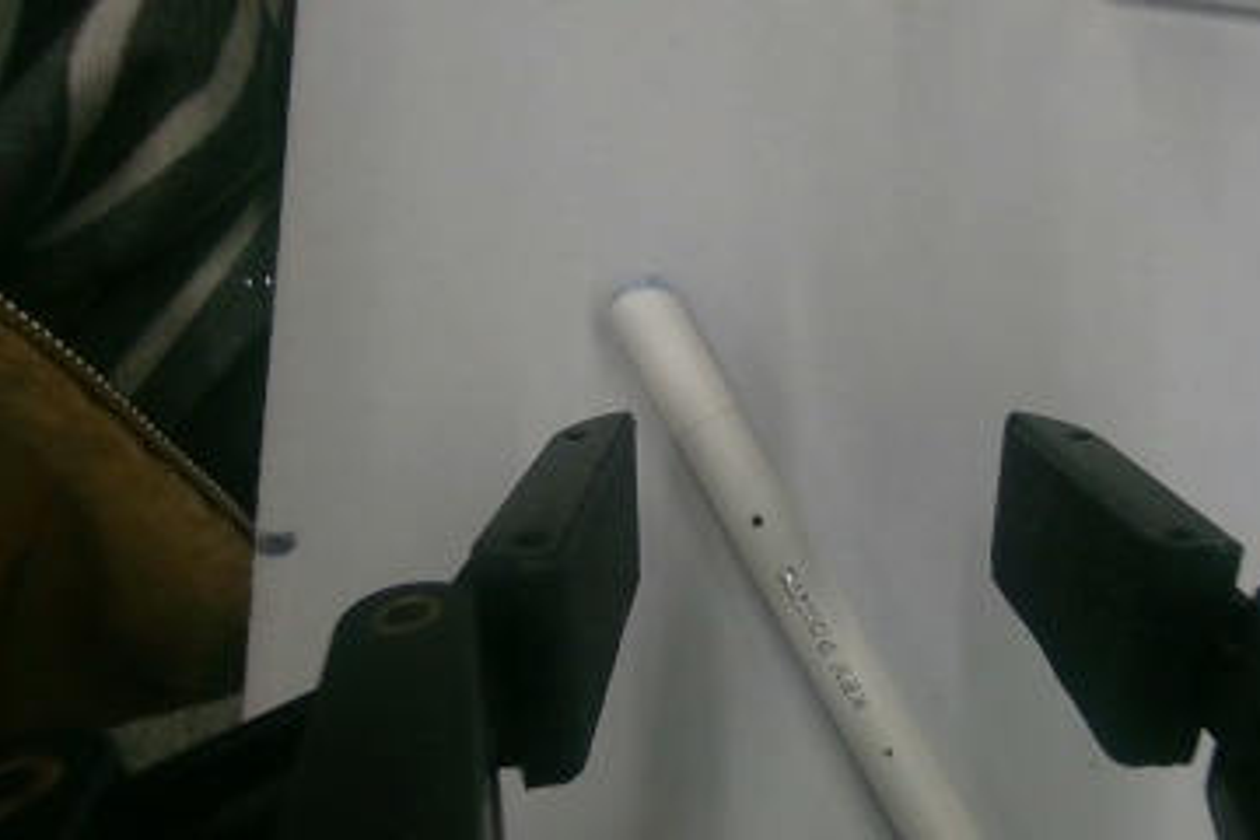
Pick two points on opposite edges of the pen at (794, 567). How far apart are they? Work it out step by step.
Real span ≈ 1.1 cm
Opposite edges: (759, 587), (814, 556)
Span in the image = √((814 - 759)² + (587 - 556)²) = 63 px
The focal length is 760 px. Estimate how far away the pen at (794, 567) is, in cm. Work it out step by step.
Depth = focal length · real span / span in the image = 760 · 1.1 / 63 = 13.3 cm
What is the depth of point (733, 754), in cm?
14.3
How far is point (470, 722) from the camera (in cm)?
5.3
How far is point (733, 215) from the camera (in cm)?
14.8
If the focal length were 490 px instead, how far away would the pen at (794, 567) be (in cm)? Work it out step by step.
Depth = focal length · real span / span in the image = 490 · 1.1 / 63 = 8.6 cm
